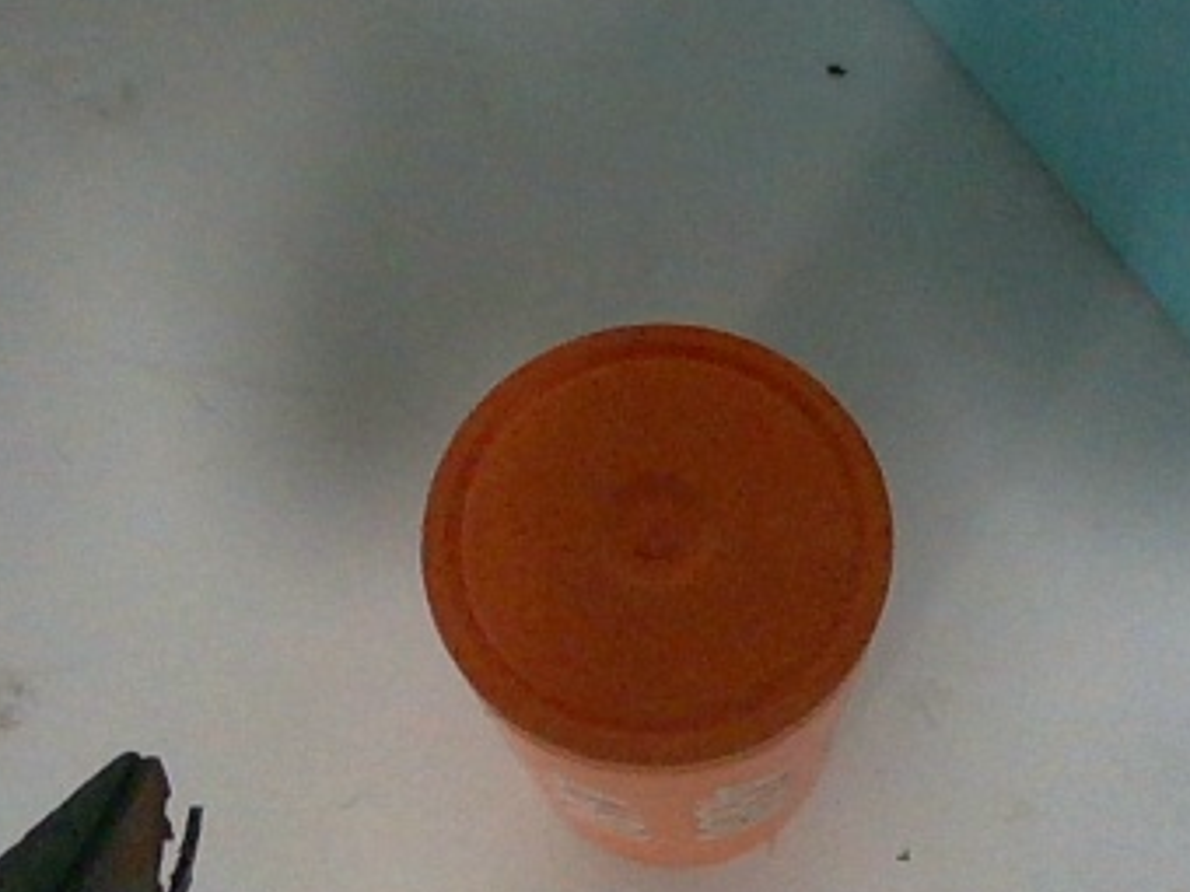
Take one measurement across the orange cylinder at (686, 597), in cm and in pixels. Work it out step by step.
Physical size ≈ 4.3 cm
Opposite edges: (430, 501), (855, 661)
Size in pixels = √((855 − 430)² + (661 − 501)²) = 454 px
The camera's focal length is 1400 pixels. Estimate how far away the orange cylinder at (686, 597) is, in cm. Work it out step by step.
Distance = focal length × physical size / size in pixels = 1400 × 4.3 / 454 = 13.3 cm
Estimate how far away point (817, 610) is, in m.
0.128
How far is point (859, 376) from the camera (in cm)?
22.7
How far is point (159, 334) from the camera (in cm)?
23.8
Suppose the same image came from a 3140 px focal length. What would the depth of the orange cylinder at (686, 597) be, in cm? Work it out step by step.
Distance = focal length × physical size / size in pixels = 3140 × 4.3 / 454 = 29.7 cm
